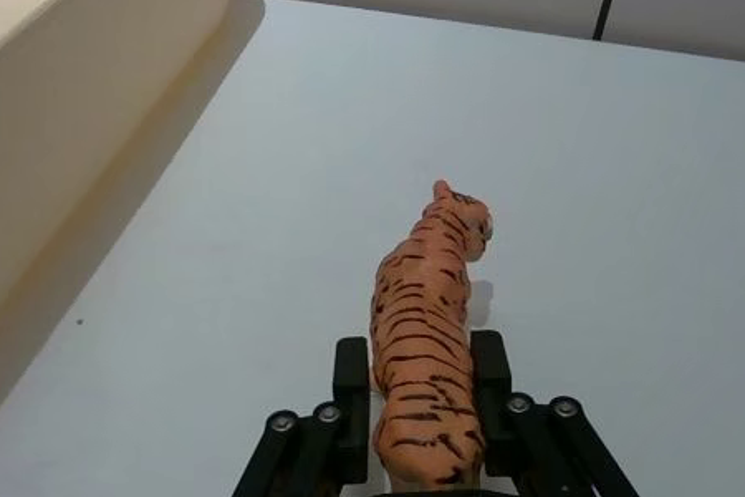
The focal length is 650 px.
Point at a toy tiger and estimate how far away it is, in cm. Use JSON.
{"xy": [431, 333], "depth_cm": 15.8}
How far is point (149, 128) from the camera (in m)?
0.28
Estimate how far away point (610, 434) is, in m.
0.20
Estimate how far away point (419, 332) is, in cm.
15.8
